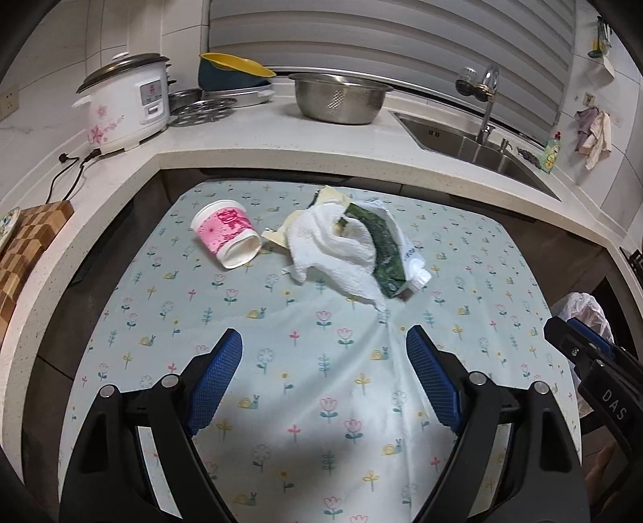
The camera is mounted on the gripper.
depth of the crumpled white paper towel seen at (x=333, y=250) 289 mm
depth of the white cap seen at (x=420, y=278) 253 mm
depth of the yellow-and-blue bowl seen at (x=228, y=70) 515 mm
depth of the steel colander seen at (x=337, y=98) 484 mm
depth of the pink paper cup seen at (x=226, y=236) 288 mm
